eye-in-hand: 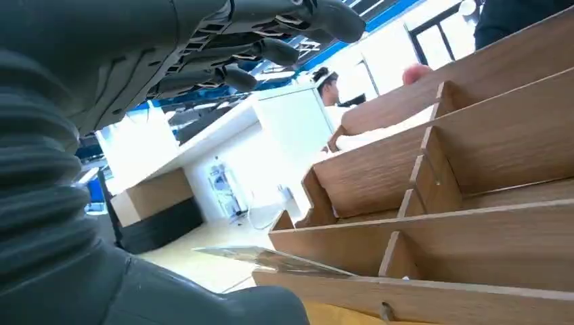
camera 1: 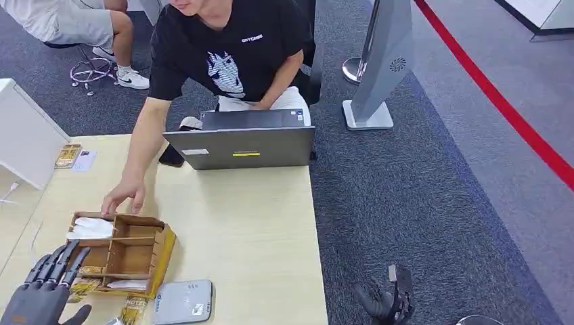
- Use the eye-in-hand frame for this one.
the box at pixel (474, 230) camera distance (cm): 10.8
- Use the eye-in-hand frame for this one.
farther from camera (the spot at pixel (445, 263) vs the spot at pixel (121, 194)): spot at pixel (121, 194)
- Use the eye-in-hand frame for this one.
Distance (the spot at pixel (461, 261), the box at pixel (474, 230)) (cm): 1.6
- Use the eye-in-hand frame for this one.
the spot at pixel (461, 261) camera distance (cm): 11.6
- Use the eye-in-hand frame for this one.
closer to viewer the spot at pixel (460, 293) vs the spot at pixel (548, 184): spot at pixel (460, 293)
